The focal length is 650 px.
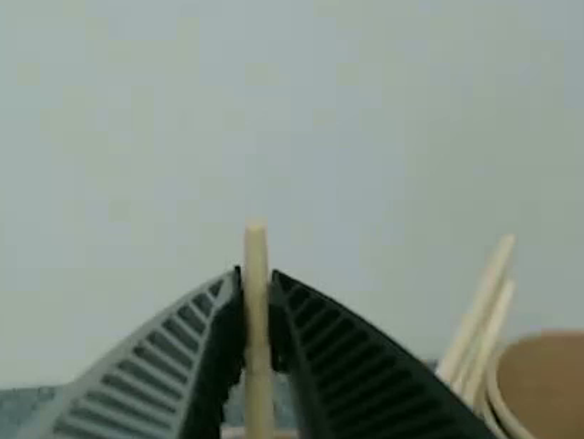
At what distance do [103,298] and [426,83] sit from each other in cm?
26.6

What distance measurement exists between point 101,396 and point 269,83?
341 mm

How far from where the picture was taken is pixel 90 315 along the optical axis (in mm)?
460

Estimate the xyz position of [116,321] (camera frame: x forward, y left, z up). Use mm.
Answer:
(466, 124, -71)

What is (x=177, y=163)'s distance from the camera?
425mm

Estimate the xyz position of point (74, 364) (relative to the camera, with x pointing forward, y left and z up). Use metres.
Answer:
(0.474, 0.154, -0.102)

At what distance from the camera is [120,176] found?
0.422m

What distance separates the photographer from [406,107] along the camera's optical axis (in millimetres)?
435

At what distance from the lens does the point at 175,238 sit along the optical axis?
44.8 centimetres

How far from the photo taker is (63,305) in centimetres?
45.3

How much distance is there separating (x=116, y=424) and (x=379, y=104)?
1.211ft

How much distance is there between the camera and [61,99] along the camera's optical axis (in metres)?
0.395

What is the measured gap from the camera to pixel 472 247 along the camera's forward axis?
49.3 cm

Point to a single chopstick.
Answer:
(254, 325)

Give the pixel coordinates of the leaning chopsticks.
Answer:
(482, 314)

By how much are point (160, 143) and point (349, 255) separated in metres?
0.161
